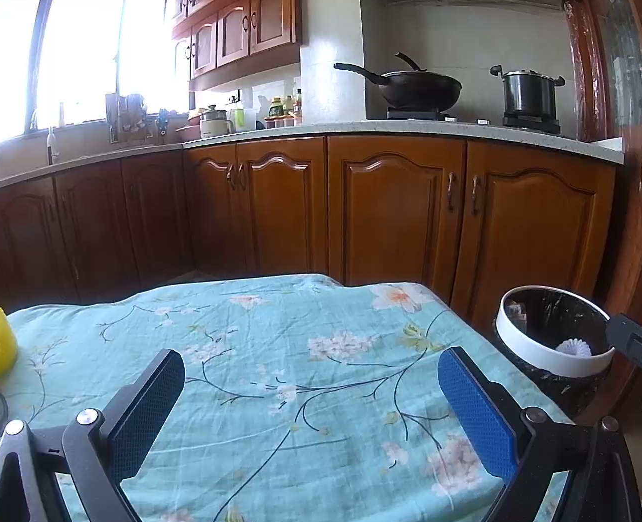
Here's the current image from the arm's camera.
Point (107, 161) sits 43.9in from the camera.
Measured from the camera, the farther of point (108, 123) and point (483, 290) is point (108, 123).
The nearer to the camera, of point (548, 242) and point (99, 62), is point (548, 242).
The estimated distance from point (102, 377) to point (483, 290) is 36.3in.
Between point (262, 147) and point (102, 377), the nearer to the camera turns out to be point (102, 377).
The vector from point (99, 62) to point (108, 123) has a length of 20.8in.
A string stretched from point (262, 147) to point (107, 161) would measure 29.1in.
